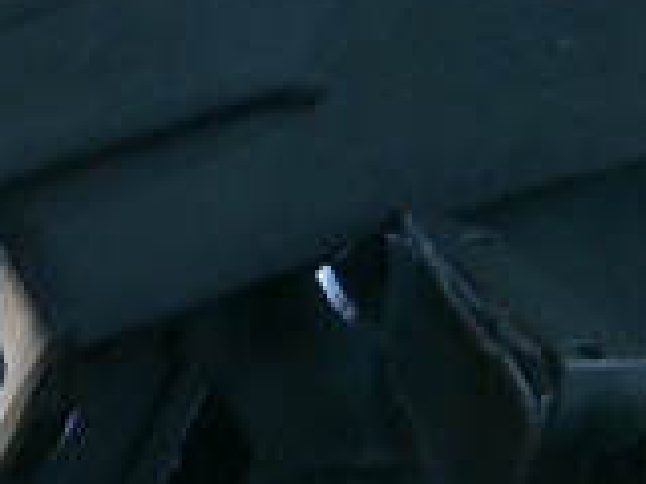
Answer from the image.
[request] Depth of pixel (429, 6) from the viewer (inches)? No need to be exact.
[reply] 5 inches, roughly.
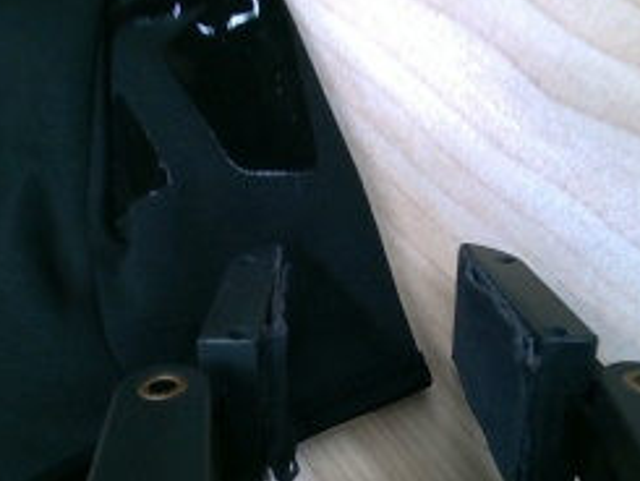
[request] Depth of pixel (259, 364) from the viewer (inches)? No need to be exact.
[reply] 3 inches, roughly.
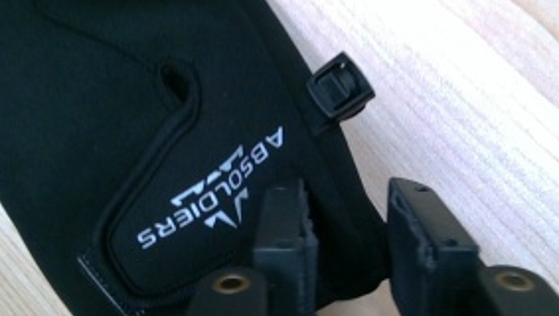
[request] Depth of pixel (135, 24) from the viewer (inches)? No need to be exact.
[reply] 5 inches, roughly.
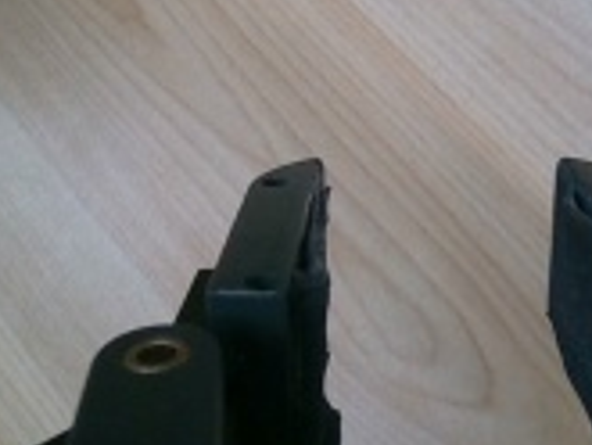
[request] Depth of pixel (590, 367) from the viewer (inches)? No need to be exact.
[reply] 4 inches, roughly.
